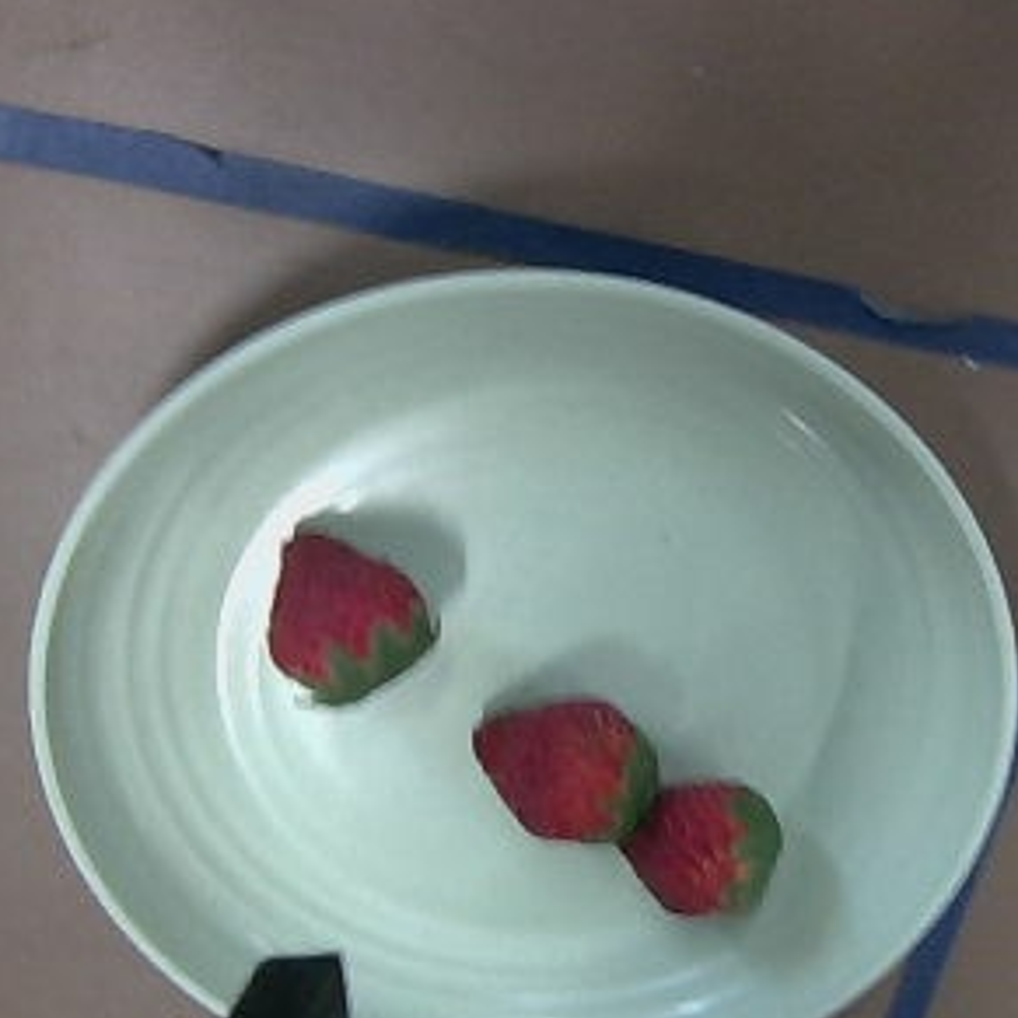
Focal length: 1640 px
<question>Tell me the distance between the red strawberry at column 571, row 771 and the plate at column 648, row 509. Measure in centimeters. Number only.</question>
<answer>5.6</answer>
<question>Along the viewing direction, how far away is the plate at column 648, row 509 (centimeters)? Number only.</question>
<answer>33.3</answer>
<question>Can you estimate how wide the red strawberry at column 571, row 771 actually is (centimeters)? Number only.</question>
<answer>3.5</answer>
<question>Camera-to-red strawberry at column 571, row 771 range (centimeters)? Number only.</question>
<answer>33.4</answer>
